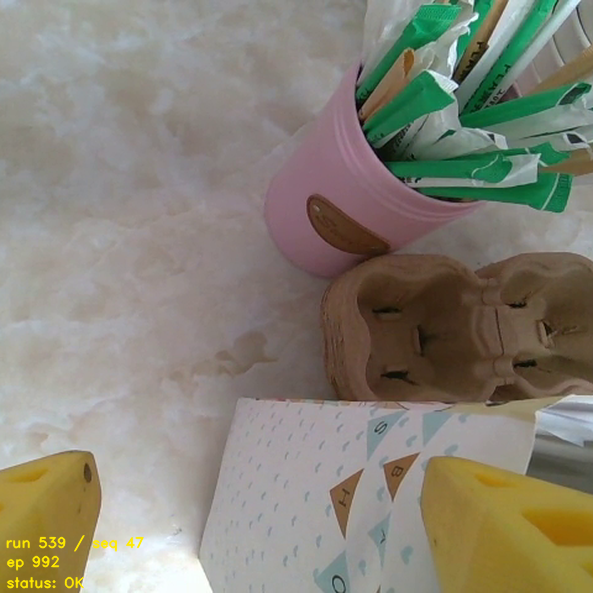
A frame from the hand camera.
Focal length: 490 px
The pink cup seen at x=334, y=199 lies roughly 21.1 cm from the fingertips.
